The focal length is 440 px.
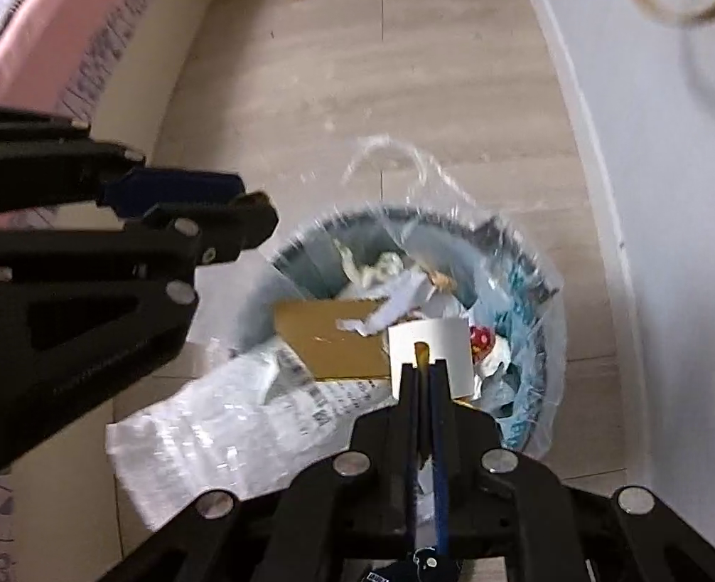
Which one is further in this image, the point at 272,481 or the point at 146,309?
the point at 272,481

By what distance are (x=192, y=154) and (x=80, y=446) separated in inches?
23.37

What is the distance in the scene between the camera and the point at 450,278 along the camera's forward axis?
34.3cm

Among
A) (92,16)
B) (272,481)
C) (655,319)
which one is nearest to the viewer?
(272,481)

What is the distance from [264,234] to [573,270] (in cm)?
53.9

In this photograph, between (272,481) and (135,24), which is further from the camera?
(135,24)

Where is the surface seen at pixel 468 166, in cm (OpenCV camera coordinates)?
(17.3, -19.7, 64.9)

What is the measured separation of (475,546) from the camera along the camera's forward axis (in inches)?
2.48

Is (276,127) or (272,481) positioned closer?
(272,481)

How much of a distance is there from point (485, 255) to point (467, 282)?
0.128 ft

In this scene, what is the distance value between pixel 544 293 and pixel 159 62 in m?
0.958

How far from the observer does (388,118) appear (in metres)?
0.712

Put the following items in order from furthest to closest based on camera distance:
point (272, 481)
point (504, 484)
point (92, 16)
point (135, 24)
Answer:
1. point (135, 24)
2. point (92, 16)
3. point (272, 481)
4. point (504, 484)

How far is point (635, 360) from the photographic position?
0.452 m

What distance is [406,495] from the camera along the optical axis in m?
0.073

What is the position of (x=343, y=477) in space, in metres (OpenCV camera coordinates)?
(-0.003, 0.034, 0.074)

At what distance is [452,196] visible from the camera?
367 millimetres

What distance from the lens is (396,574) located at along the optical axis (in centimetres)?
46.0

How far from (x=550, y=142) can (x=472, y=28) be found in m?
0.318

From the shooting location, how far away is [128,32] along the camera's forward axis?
0.688m

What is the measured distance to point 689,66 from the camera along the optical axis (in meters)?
0.246

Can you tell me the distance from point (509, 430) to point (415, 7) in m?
0.876

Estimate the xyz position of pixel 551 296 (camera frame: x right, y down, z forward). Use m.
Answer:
(0.127, 0.004, 0.266)
